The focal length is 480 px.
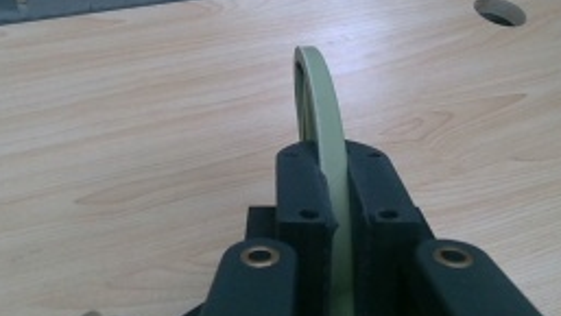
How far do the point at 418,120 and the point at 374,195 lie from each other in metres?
0.261

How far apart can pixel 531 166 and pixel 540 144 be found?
0.082ft

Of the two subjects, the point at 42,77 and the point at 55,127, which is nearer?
the point at 55,127

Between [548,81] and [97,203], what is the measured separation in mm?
349

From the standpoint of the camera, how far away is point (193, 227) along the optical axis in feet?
0.852

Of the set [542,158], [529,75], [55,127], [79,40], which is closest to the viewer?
[55,127]

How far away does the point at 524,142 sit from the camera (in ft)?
1.081

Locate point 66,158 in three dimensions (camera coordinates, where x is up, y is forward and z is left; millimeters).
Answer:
(0, 282, 128)

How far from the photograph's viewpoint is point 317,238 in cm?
7.8

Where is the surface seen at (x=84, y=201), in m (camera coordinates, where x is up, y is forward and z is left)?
(-0.024, 0.263, 0.109)

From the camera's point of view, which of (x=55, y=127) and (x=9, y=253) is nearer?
(x=9, y=253)

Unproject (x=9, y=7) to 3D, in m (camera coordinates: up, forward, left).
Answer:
(0.427, 1.331, 0.767)

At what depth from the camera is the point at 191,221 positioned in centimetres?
26.2

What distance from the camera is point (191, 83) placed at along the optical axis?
1.097 ft

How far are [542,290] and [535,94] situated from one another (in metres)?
0.174

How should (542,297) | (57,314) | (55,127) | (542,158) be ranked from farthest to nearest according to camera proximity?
(542,158) > (55,127) > (542,297) > (57,314)

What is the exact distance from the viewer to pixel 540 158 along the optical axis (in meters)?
0.321

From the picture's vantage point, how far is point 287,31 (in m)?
0.388

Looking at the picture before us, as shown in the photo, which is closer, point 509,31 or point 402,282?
point 402,282

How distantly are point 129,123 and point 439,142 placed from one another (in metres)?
0.206

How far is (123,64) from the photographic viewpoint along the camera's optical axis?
34.1 centimetres

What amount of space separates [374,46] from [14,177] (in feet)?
0.906

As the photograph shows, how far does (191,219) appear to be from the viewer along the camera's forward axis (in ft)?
0.863
